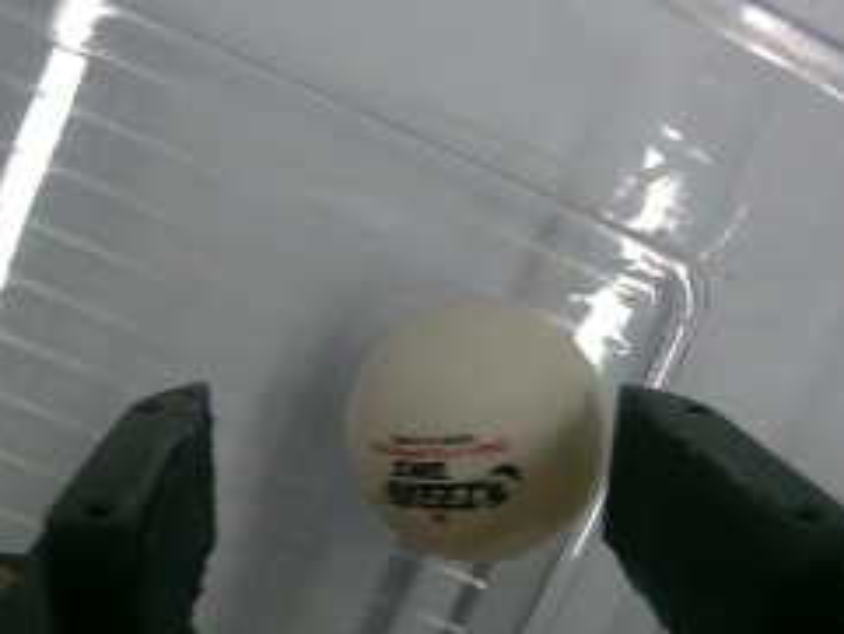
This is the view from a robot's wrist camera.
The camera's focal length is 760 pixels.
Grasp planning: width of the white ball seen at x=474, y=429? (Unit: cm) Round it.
Approx. 4 centimetres
